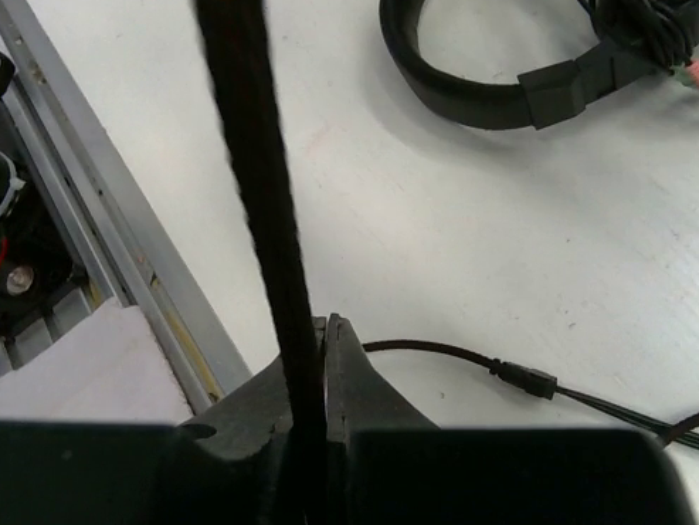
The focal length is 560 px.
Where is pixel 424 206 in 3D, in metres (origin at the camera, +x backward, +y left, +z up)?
(-0.290, -0.039, 0.029)

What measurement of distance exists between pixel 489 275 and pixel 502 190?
0.05 m

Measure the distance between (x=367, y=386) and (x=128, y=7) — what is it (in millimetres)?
430

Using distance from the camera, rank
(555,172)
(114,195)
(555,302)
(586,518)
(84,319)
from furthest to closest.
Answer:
(114,195)
(84,319)
(555,172)
(555,302)
(586,518)

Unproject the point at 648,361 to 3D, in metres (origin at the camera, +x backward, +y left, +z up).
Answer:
(-0.233, -0.127, -0.042)

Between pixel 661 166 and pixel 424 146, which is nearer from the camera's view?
pixel 661 166

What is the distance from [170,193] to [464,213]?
0.18m

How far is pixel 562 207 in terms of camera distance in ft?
0.88

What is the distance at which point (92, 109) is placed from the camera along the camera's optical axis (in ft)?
1.31

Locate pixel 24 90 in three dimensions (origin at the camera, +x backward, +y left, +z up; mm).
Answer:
(-445, 261, 139)

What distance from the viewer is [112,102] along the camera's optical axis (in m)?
0.39

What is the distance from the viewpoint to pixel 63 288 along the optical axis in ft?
1.11

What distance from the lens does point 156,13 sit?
0.41m

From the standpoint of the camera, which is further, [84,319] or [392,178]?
[84,319]

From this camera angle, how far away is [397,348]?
0.27 m

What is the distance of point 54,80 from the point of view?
0.44 meters

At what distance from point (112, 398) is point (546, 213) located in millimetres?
248

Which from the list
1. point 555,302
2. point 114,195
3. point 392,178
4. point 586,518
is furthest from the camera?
point 114,195

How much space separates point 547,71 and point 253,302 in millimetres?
183

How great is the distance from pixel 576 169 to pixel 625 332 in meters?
0.08

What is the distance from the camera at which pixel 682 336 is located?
0.23 m

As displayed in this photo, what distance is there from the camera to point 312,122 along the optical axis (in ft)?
1.09
